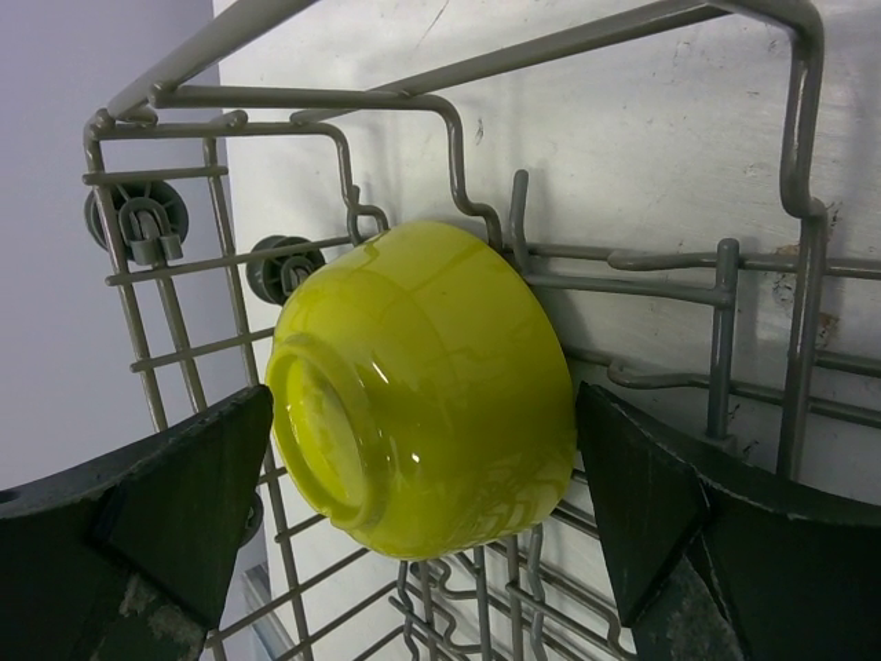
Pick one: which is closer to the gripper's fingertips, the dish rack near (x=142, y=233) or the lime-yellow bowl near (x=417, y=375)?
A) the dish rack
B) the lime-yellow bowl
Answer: B
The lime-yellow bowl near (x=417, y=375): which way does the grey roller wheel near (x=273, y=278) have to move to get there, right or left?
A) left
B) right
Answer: B
